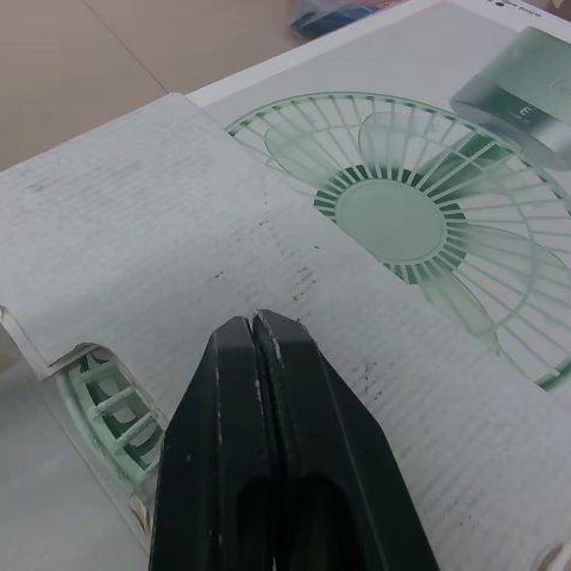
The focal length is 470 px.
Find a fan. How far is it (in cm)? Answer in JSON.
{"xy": [113, 419], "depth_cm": 9.7}
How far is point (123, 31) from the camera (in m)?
0.269
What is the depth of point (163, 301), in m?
0.112
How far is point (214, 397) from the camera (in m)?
0.069
